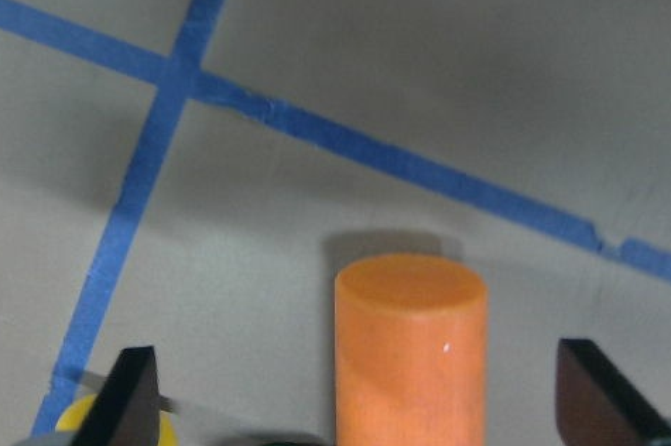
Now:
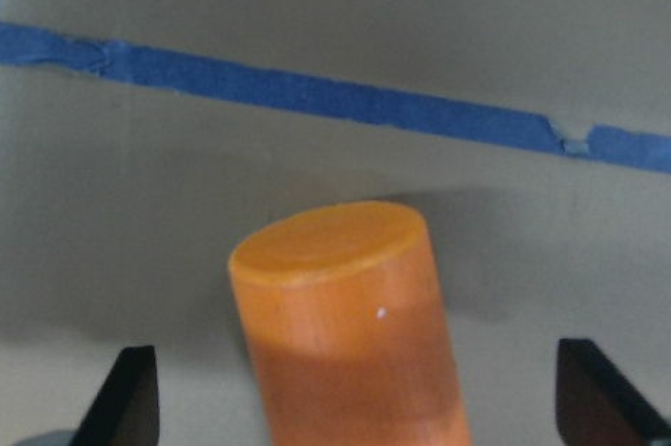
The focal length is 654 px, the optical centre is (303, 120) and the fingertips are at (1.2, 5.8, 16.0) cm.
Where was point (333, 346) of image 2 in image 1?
[405, 363]
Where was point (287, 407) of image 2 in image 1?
[361, 396]
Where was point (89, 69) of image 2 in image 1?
[257, 116]
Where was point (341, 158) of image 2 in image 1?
[427, 219]
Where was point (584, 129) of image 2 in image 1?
[620, 238]
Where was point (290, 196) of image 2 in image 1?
[382, 238]
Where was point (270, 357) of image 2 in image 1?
[353, 354]
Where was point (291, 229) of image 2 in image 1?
[385, 268]
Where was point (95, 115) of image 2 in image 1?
[253, 149]
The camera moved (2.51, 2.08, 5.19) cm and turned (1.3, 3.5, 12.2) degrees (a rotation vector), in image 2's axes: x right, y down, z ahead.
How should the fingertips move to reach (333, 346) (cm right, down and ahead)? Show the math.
In image 1: (405, 363)
Lens distortion: small
Corrected for the turn = (405, 363) rotated by (-1.3, -3.5, -12.2) degrees = (416, 355)
Disparity in x = 416 − 333 = 83 px
Pixels from centre = 416 − 303 = 113 px
Depth = (focal length × move right − pixels from centre × move ahead) / disparity = (654 × 2.51 − 113 × 5.19) / 83 = (1641.54 − 586.47) / 83 = 1055.07 / 83 = 12.7 cm
Right of the camera = (x − centre x) × depth / focal length = (333 − 303) × 12.7 / 654 = 0.6 cm
Down from the camera = (y − centre y) × depth / focal length = (346 − 120) × 12.7 / 654 = 4.4 cm
Offset = (right, down, depth) − fingertips = (0.6, 4.4, 12.7) − (1.2, 5.8, 16.0) = (-0.6, -1.4, -3.3) cm
Between the fingers? maybe
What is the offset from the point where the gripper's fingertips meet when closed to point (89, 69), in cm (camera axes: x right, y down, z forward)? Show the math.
In image 1: (257, 116)
Lens distortion: small
Corrected for the turn = (257, 116) rotated by (-1.3, -3.5, -12.2) degrees = (219, 145)
Disparity in x = 219 − 89 = 130 px
Pixels from centre = 219 − 303 = -84 px
Depth = (focal length × move right − pixels from centre × move ahead) / disparity = (654 × 2.51 − (-84) × 5.19) / 130 = (1641.54 − (-435.96)) / 130 = 2077.5 / 130 = 16.0 cm
Right of the camera = (x − centre x) × depth / focal length = (89 − 303) × 16.0 / 654 = -5.2 cm
Down from the camera = (y − centre y) × depth / focal length = (69 − 120) × 16.0 / 654 = -1.2 cm
Offset = (right, down, depth) − fingertips = (-5.2, -1.2, 16.0) − (1.2, 5.8, 16.0) = (-6.4, -7.0, 0.0) cm
Between the fingers? no
